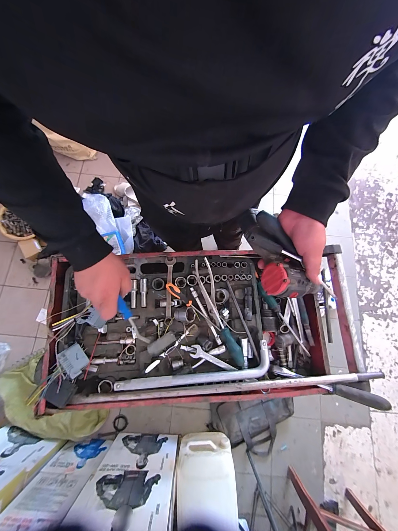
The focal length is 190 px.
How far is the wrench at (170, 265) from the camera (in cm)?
53.7
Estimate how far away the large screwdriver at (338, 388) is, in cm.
48.0
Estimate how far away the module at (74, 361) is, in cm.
46.9
